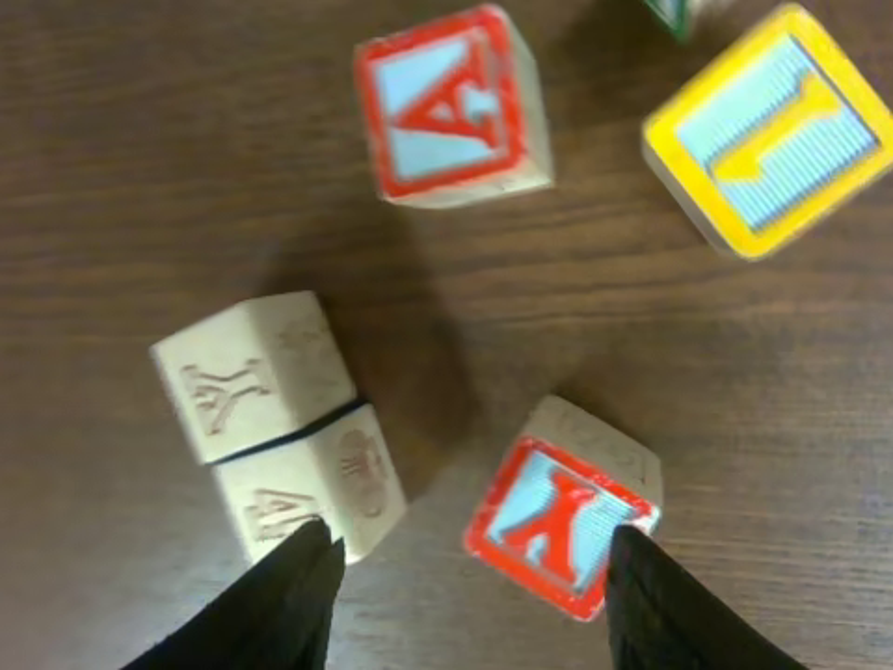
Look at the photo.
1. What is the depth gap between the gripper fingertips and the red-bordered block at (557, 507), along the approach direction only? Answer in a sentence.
Along the tool axis, the red-bordered block at (557, 507) sits beyond the tool tip by 2.1 centimetres.
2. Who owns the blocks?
Can't tell from the photo.
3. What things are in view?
Letter blocks, a dark wooden surface, black gripper fingers.
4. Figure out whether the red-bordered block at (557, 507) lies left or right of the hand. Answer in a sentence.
In this image, the red-bordered block at (557, 507) sits on the gripper's right.
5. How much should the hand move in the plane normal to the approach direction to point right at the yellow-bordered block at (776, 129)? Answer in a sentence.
The planar move that aligns the end effector with the yellow-bordered block at (776, 129) is 5.0 centimetres to the right and 6.1 centimetres up.
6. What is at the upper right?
It is a toy block with a yellow border and a yellow letter I on a light blue face.
